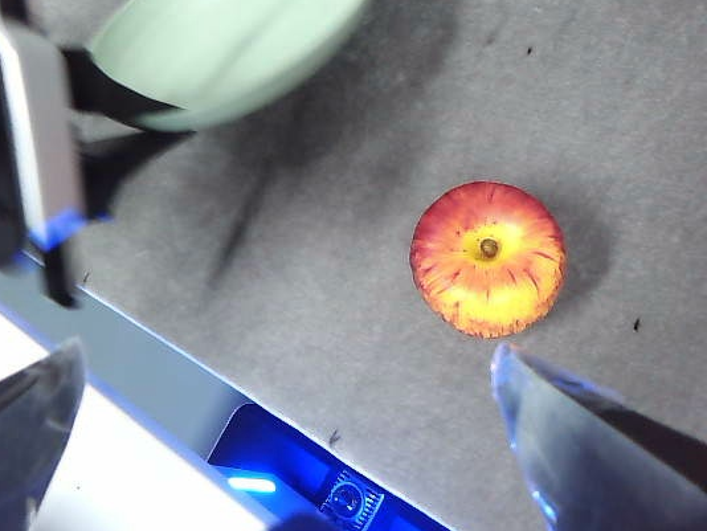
**Question:** How far does the hand need to go straight ahead to be even with the apple? Roughly is fine.
**Answer:** In the pointing direction, the distance still to close between the jaws and the apple is 13 cm.

**Question:** Find the left/right offset of the apple relative to the tips of the gripper. Roughly is fine.
**Answer:** The lateral offset of the apple from the gripper fingertips is 9 cm to the right.

**Question:** In the wrist view, how should the gripper be shifted to sit in line with the green plate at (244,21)? Roughly is fine.
**Answer:** Pointing the fingers straight at the green plate calls for a shift of 3 cm to the left and 7 cm up.

**Question:** How far does the hand have to reach forward to get level with the green plate? Roughly is fine.
**Answer:** The axial distance from the jaws to the green plate is 27 cm.

